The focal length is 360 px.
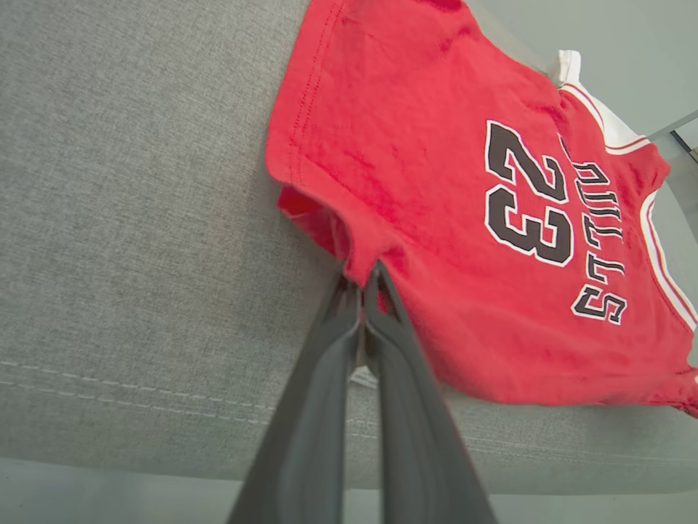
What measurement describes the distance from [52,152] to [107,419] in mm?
102

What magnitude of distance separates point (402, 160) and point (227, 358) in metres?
0.132

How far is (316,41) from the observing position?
0.186 metres

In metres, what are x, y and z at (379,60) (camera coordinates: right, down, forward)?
(0.018, -0.116, 0.199)

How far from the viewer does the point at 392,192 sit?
0.606 ft

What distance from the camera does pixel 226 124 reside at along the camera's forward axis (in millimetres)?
155

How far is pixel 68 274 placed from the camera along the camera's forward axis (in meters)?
0.125

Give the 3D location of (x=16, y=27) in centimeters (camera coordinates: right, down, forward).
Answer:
(-12.5, -8.8, 12.4)

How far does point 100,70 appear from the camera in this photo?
0.135 m

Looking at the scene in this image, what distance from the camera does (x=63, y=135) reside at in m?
0.126

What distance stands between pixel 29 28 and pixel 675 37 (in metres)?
0.925

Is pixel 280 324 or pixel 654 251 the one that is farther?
pixel 654 251

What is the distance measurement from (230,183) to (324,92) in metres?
0.071

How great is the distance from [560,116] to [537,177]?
0.096 m

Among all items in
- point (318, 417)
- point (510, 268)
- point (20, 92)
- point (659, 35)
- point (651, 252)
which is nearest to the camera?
point (318, 417)

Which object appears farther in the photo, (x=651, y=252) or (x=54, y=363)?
(x=651, y=252)

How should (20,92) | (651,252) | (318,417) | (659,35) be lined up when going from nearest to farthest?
1. (318,417)
2. (20,92)
3. (651,252)
4. (659,35)

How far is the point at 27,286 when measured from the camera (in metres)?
0.120

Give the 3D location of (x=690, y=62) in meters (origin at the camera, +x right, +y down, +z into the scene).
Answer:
(0.656, -0.383, 0.638)

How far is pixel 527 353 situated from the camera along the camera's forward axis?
20.9cm

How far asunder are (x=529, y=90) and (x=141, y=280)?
317 mm

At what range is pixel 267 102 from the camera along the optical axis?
167mm

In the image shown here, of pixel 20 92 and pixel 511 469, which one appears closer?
pixel 20 92
